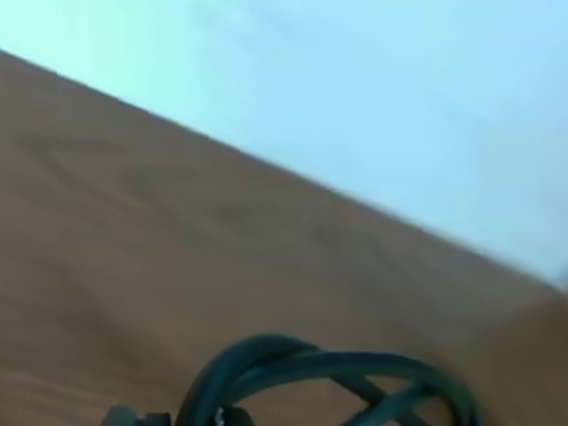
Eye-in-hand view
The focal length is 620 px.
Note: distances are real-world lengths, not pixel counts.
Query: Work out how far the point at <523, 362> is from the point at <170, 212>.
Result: Roughly 525 millimetres.
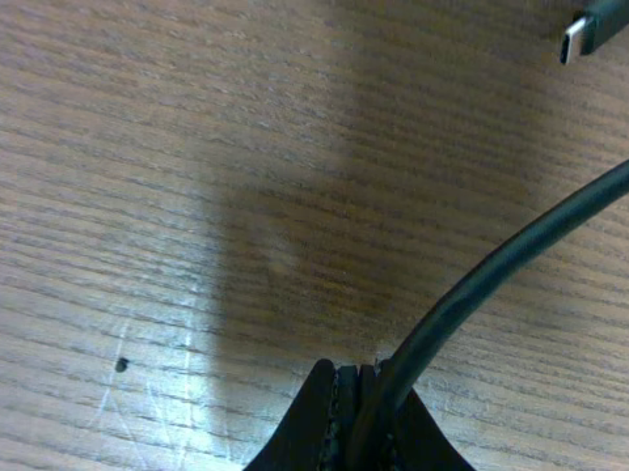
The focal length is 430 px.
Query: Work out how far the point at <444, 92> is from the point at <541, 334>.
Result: Roughly 69 millimetres.
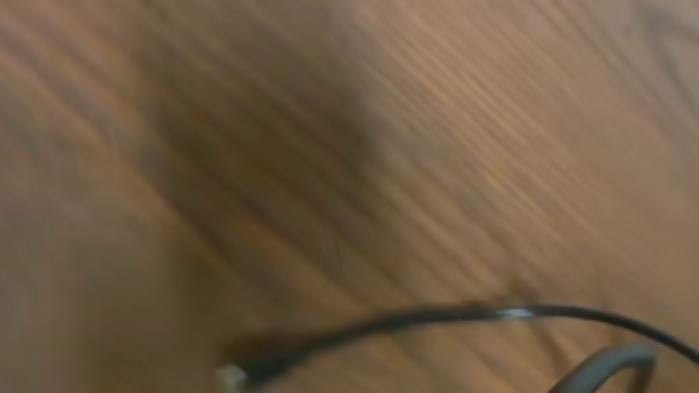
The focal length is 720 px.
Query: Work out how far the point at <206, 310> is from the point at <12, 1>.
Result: Roughly 108 millimetres.
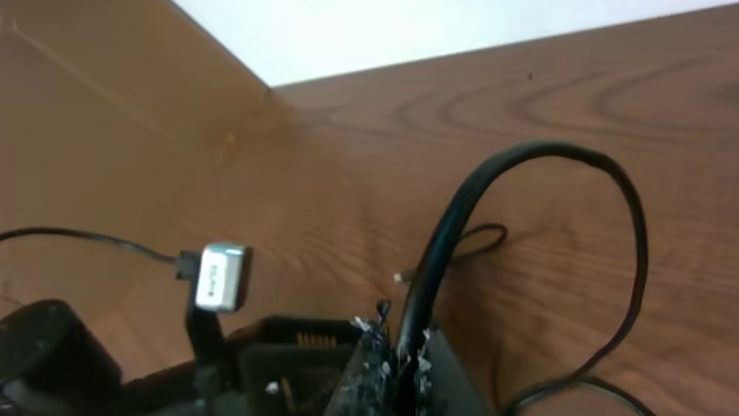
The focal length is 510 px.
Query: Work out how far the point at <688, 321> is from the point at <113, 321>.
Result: Roughly 941 millimetres.
